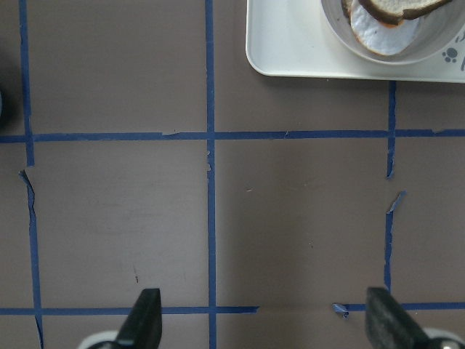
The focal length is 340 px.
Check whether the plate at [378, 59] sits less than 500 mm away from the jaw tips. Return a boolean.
True
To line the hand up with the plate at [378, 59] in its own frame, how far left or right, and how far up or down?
Right: 172 mm and up: 176 mm
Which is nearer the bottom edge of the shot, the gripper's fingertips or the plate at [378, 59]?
The gripper's fingertips
